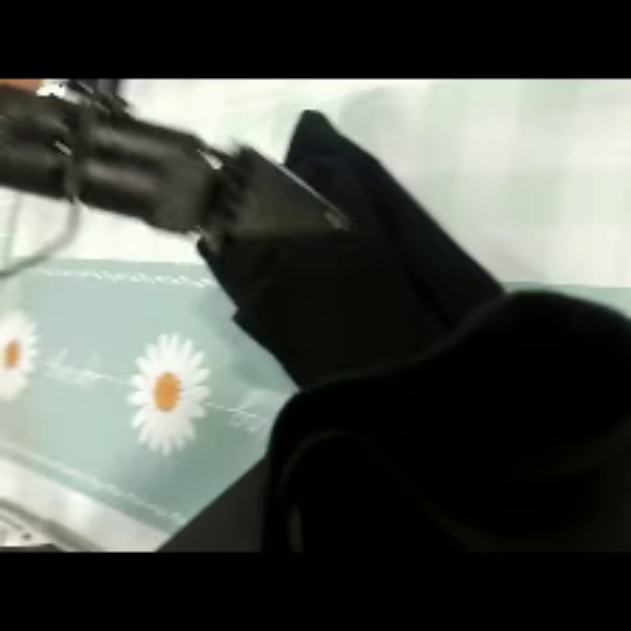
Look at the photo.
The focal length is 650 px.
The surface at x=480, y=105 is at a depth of 19 inches.
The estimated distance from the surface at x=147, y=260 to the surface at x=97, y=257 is 4 inches.
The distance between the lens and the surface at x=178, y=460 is 24 inches.
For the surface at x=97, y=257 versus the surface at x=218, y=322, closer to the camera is the surface at x=218, y=322.
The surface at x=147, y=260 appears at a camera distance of 27 inches.
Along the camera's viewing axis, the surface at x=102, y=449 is 27 inches out.
